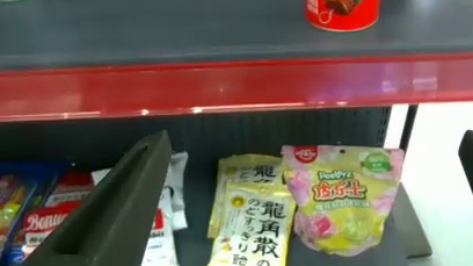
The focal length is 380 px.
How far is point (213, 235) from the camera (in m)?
0.67
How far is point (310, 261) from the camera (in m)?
0.64
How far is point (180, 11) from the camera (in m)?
0.36
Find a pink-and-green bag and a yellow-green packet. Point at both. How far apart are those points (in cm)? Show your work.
Pink-and-green bag: at (343, 199), depth: about 58.3 cm
Yellow-green packet: at (256, 227), depth: about 66.1 cm
Gap in the image plane: about 15.0 cm
Depth gap = 66.1 - 58.3 = 7.8 cm
Total distance = sqrt(gap in the image plane^2 + depth gap^2) = sqrt(15.0^2 + 7.8^2) = 16.9 cm
